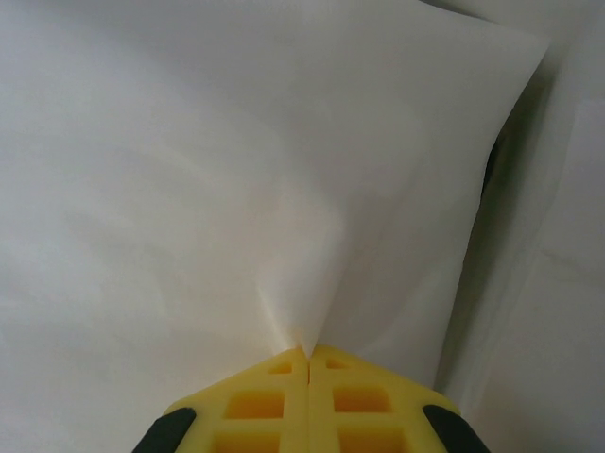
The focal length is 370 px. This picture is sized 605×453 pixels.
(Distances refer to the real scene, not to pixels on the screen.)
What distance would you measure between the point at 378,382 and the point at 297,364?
0.018 metres

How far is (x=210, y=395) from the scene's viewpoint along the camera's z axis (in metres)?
0.068

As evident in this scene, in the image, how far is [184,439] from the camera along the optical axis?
0.055m

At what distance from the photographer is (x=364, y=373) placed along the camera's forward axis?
75 mm

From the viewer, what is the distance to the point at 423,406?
0.205 feet

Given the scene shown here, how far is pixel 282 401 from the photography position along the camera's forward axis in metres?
0.070

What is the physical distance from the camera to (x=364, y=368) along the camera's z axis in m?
0.078

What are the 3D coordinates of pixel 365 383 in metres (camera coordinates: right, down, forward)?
(0.012, 0.031, 0.072)

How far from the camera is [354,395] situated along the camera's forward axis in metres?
0.072

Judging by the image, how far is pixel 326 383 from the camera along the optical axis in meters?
0.072

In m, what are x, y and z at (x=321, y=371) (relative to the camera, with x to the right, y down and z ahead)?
(0.004, 0.030, 0.077)

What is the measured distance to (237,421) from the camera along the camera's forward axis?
0.196 feet

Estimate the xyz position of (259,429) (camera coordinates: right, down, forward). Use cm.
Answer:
(-0.7, 3.2, 5.9)
